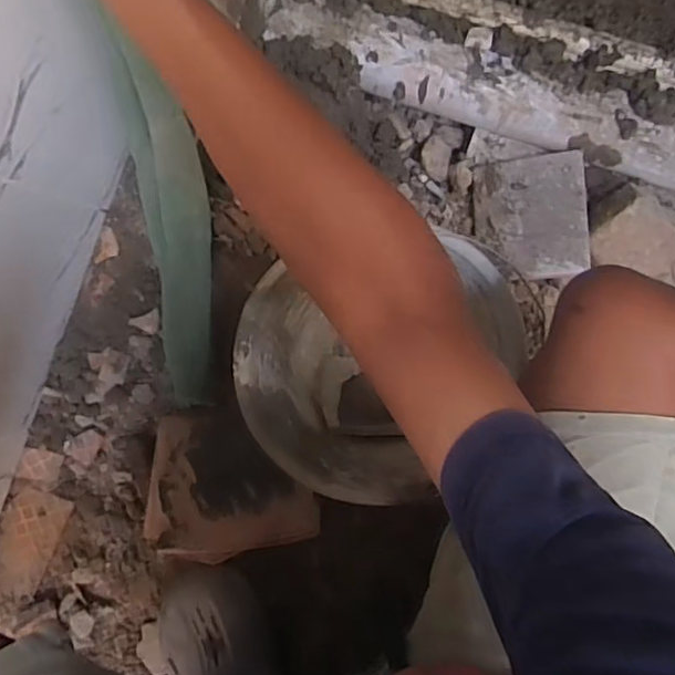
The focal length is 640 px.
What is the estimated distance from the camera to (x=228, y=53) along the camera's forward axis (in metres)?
0.333

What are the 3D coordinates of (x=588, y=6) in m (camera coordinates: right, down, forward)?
(0.254, -0.335, 0.651)

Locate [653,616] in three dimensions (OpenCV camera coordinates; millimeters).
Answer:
(117, 103, 236)

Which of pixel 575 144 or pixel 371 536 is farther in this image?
pixel 371 536

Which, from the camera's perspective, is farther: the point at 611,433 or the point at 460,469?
the point at 611,433

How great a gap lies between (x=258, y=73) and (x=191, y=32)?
3.8 centimetres

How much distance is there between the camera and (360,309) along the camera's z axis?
364 mm

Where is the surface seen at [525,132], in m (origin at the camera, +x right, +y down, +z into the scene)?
(0.205, -0.224, 0.701)

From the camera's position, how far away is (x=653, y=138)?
2.208ft

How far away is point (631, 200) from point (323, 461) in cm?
41.6

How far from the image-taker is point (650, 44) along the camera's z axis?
65.4 cm

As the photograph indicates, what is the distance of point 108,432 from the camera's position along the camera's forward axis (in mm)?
719

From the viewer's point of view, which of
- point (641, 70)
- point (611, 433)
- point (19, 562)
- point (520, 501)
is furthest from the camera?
point (19, 562)

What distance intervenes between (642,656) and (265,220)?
0.278 m

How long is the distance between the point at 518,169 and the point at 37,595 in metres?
0.743

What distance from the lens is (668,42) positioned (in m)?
0.642

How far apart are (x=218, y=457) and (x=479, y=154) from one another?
454 mm

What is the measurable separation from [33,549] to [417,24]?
2.376 ft

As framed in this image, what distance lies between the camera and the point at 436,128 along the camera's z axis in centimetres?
77.0

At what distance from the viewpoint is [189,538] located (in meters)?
0.698

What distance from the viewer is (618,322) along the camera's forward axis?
1.375 ft

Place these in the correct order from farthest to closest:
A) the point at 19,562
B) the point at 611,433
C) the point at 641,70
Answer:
the point at 19,562 → the point at 641,70 → the point at 611,433

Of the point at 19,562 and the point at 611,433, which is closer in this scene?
the point at 611,433
